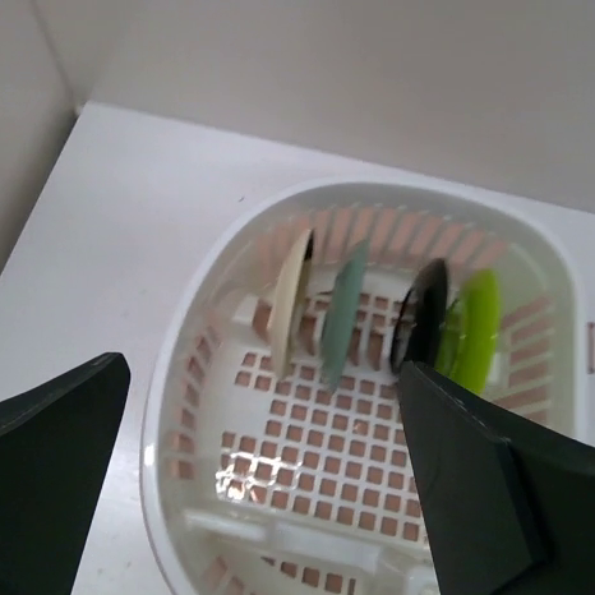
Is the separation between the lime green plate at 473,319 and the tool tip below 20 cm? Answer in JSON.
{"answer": false}
